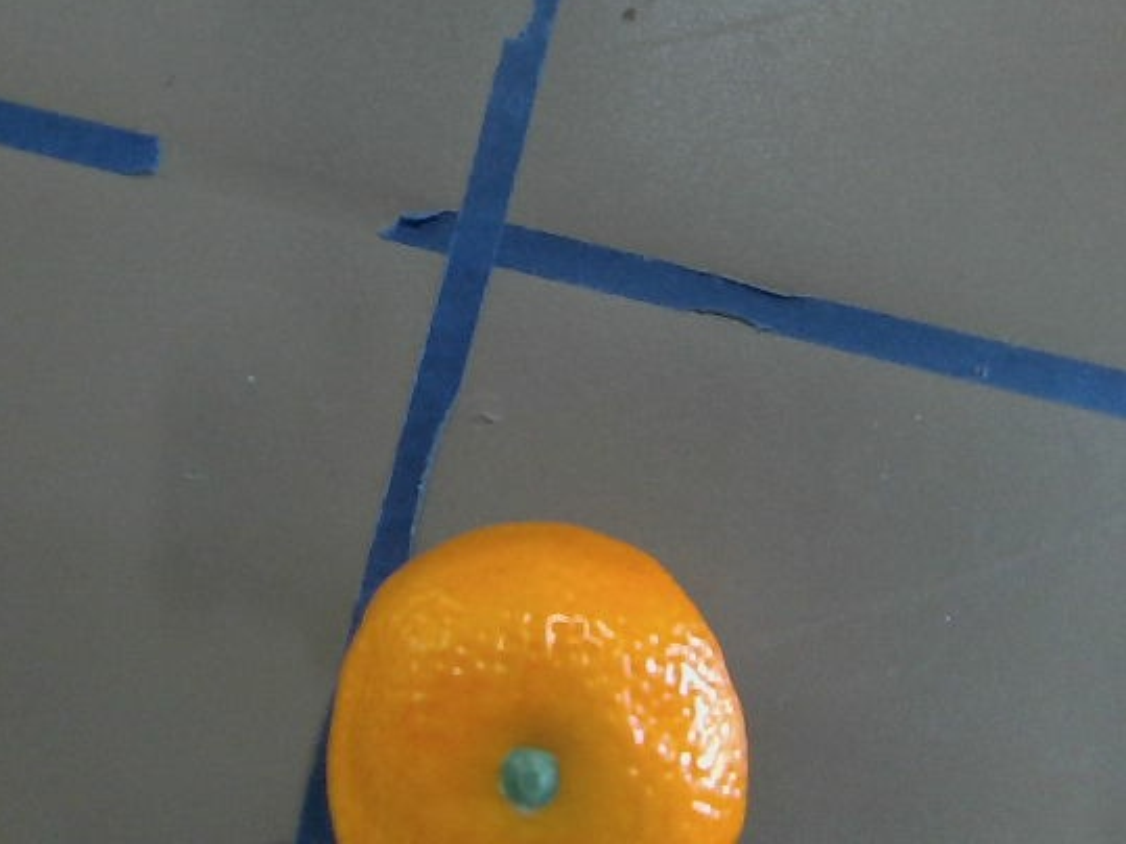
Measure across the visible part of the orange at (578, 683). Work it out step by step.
Actual size ≈ 6.6 cm
Edge pixels: (339, 683), (730, 683)
Size in pixels = 730 − 339 = 391 px
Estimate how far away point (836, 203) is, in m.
0.213
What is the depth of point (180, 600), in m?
0.206
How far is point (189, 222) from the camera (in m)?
0.212
